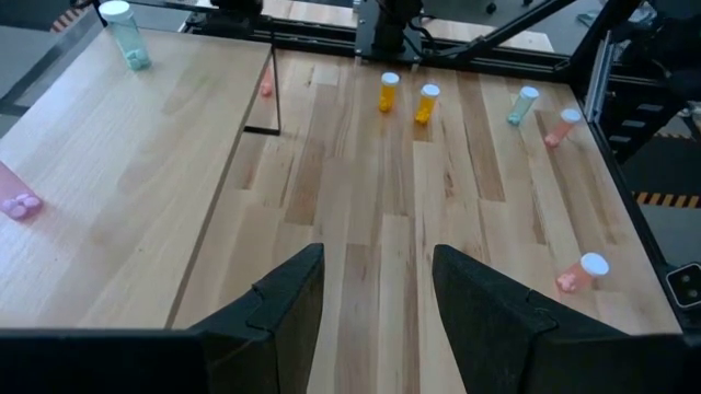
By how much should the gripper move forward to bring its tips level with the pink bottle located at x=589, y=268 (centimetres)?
24.5 cm
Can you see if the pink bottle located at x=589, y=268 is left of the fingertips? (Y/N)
N
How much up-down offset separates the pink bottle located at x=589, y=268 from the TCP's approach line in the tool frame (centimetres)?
14.9 cm down
